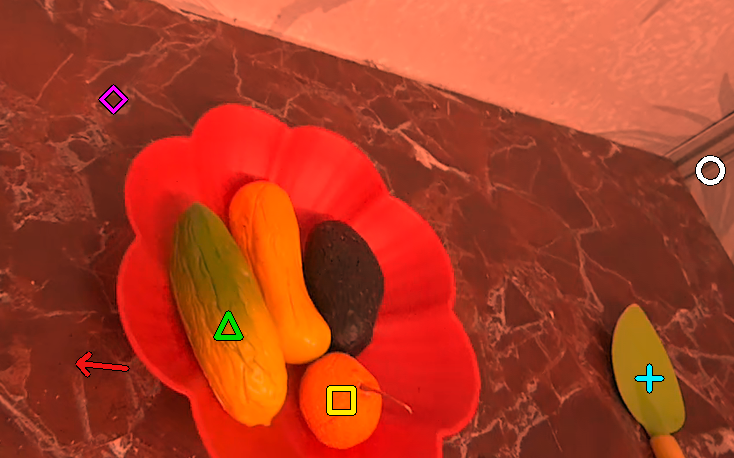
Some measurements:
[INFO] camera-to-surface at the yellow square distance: 373 mm
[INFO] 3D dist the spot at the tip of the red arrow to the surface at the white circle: 872 mm
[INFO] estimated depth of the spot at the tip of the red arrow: 320 mm
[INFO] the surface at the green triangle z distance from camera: 340 mm
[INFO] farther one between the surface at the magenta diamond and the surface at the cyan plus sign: the surface at the cyan plus sign
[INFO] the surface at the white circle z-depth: 948 mm
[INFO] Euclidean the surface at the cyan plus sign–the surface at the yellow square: 352 mm
